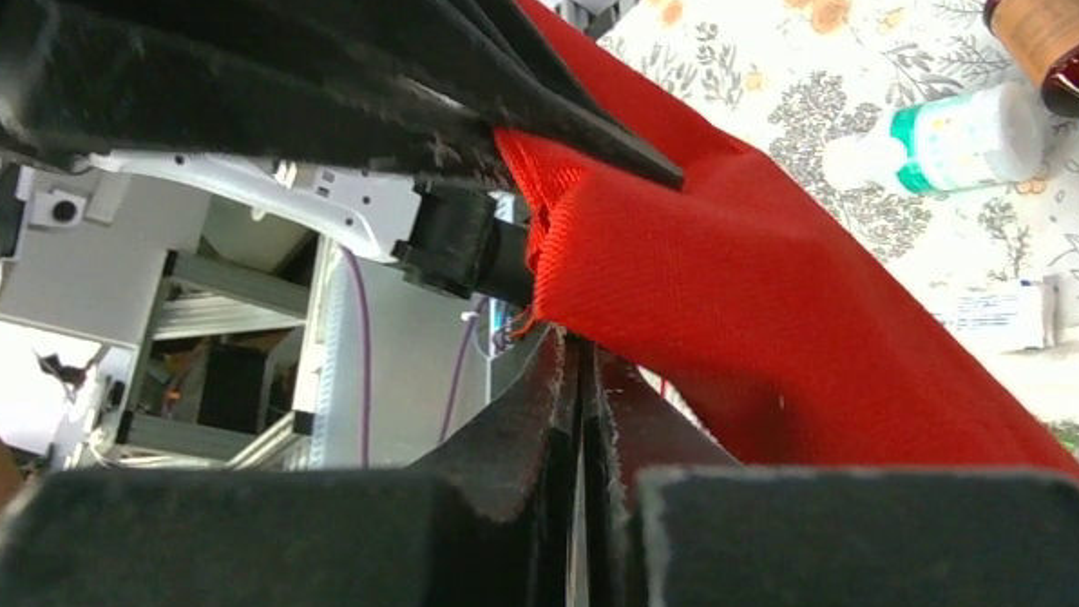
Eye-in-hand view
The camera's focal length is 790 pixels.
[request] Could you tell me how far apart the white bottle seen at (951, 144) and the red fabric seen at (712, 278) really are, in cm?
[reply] 28.0 cm.
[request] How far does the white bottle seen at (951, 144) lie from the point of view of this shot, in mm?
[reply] 364 mm.
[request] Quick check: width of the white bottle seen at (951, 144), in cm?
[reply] 4.3 cm.
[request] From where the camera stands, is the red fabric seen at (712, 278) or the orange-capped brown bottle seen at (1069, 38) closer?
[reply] The red fabric.
